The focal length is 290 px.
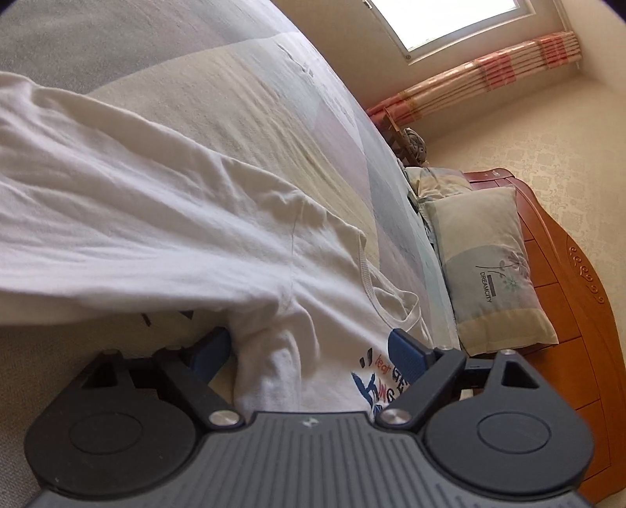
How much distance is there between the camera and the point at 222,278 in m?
0.128

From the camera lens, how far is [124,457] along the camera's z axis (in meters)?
0.041

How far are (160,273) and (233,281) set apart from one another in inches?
1.40

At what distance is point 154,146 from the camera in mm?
143

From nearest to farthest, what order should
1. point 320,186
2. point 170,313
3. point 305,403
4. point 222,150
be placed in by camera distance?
point 170,313 < point 305,403 < point 222,150 < point 320,186

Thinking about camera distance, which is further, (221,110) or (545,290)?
(545,290)

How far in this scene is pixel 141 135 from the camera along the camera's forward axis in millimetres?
134

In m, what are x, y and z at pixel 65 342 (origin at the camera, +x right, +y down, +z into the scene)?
(-0.092, 0.030, 0.078)

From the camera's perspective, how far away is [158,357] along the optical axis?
0.085 metres

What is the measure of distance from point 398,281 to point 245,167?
31.1cm

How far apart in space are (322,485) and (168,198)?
151 millimetres

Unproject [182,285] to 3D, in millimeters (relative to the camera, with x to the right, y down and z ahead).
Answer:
(-51, 8, 109)

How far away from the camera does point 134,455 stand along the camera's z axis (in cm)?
4.3

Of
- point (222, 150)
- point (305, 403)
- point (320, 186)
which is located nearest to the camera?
point (305, 403)

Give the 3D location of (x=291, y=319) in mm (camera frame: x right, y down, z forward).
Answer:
(-11, 32, 165)

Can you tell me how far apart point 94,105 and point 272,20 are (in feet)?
2.459

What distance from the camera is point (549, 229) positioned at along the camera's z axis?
1.047 metres

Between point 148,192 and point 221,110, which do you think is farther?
point 221,110

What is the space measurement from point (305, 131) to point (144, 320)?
13.21 inches

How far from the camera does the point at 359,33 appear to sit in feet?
5.407

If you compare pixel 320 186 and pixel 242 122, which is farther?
pixel 320 186

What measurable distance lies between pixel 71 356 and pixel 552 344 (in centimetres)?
107.7

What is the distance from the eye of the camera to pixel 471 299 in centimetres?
82.1
